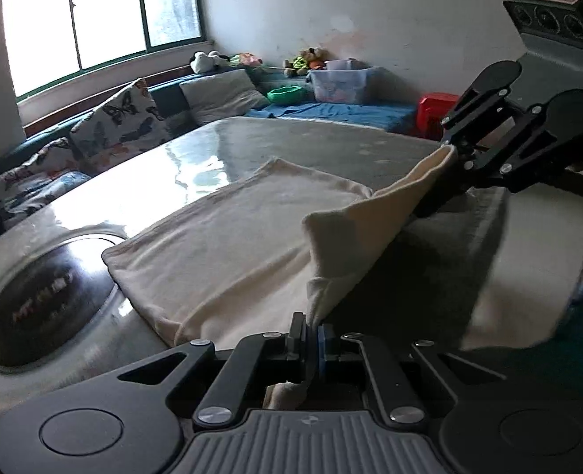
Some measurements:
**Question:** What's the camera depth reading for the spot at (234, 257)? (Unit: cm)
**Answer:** Somewhere near 31 cm.

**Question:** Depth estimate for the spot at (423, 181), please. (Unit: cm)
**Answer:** About 18 cm.

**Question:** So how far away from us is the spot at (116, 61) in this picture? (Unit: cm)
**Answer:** Maybe 237 cm.

